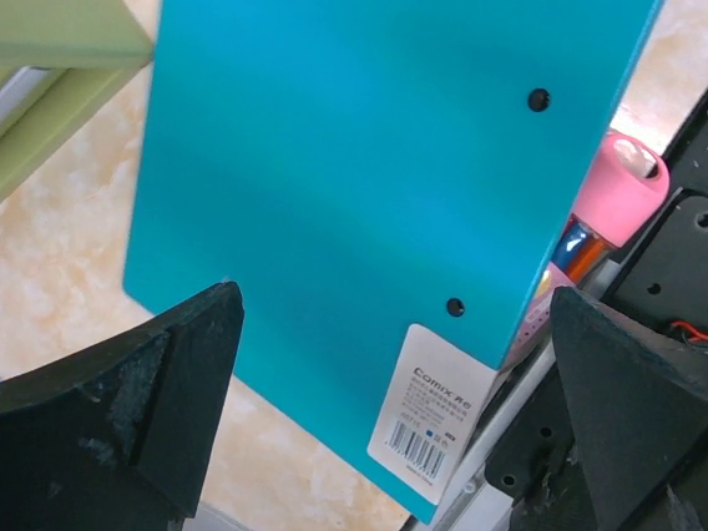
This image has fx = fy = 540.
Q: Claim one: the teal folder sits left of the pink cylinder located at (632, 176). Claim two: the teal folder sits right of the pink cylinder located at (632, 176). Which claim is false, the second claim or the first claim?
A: the second claim
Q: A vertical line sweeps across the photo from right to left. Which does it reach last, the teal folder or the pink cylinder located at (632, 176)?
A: the teal folder
